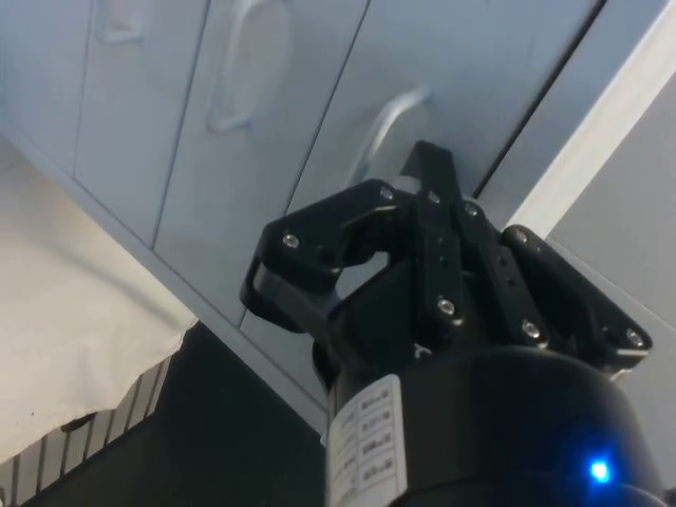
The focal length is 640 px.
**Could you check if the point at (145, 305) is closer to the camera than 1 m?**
yes

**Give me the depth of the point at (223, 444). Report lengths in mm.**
1088 mm

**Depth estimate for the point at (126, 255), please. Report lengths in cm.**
70.2 cm

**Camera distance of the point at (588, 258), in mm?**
1189 mm

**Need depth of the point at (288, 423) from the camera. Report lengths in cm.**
110.8 cm

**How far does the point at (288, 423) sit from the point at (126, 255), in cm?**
51.6 cm

